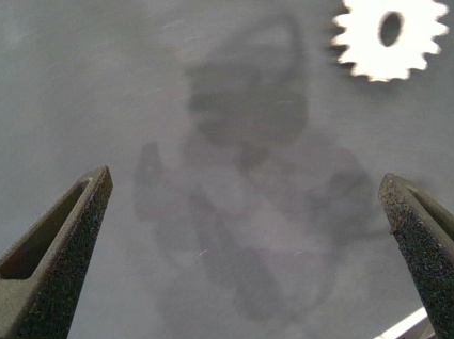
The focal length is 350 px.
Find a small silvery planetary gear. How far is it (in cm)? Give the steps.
Pixel: (384, 63)
Edge pixels: (332, 41), (433, 41)
Size in pixels = 433 - 332 = 101 px
Physical size ~ 4.3 cm
Depth = focal length * physical size / size in pixels = 350 * 4.3 / 101 = 14.9 cm
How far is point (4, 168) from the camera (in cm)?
19.3
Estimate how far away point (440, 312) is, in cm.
8.9
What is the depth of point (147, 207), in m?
0.200
